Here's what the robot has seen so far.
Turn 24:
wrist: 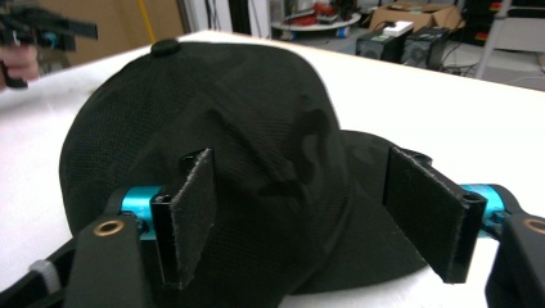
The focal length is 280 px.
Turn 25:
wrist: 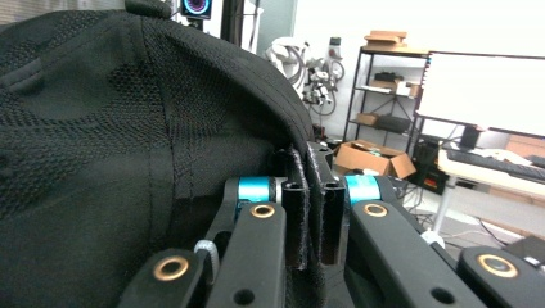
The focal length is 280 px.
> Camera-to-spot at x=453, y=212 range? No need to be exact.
~228 centimeters
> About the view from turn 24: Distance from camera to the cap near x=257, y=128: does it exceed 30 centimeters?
no
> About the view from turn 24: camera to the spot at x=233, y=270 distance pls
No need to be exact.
~13 centimeters
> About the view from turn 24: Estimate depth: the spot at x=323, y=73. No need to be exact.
~43 centimeters
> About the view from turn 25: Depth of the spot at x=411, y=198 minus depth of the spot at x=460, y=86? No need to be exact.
~94 centimeters
